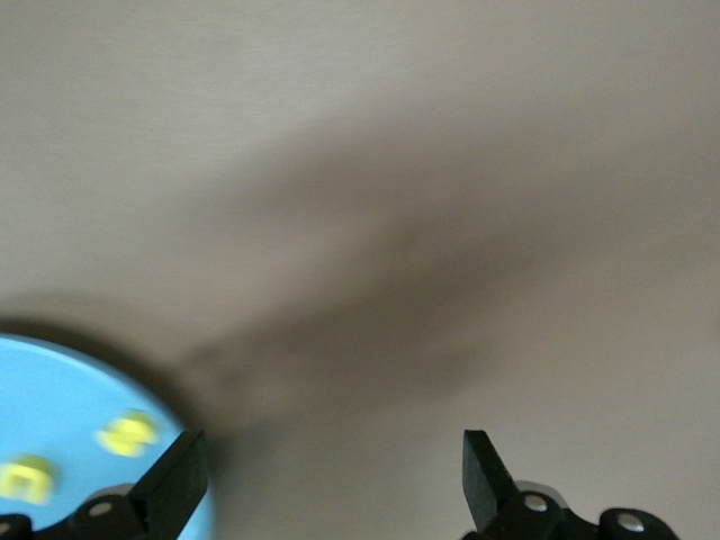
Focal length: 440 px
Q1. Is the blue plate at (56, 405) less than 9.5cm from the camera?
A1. no

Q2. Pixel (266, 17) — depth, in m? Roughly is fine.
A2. Around 0.18m.

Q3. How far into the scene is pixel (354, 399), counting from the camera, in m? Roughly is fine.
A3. Maybe 0.24m.

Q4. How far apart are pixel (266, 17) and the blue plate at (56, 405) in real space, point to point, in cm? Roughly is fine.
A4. Approximately 21cm.

